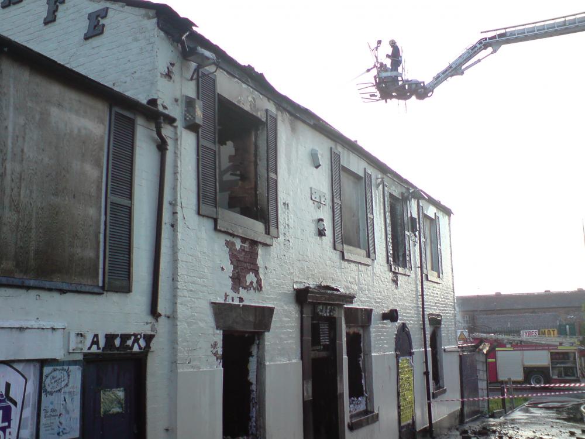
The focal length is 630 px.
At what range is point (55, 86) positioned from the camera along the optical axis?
20.9 ft

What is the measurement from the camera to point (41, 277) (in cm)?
591

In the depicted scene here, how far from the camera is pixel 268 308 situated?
9289mm

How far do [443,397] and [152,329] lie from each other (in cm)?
1216

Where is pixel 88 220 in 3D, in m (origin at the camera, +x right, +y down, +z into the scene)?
(-2.12, 0.02, 6.52)

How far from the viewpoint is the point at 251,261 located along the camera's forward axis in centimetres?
904

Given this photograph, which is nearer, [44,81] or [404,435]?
[44,81]

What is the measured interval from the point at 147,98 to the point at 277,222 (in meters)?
3.08

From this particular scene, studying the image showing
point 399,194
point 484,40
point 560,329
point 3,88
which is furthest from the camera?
point 560,329

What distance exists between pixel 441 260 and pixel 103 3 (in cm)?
1331

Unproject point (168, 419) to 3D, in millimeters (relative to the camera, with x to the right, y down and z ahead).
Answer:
(-1408, 2280, 7148)

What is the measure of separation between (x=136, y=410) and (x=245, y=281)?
2.58 m

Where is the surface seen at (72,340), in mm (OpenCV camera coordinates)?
(-2128, 1176, 6086)

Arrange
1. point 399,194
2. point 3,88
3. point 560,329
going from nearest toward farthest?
point 3,88 < point 399,194 < point 560,329

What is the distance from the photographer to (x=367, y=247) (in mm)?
13234

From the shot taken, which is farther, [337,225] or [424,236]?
[424,236]

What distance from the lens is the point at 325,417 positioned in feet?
36.3

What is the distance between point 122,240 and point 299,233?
165 inches

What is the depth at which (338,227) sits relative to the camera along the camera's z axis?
473 inches

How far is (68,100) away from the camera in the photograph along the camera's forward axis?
648cm

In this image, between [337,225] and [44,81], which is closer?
[44,81]

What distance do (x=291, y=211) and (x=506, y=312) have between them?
66.3 m

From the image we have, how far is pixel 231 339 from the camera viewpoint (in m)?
8.96
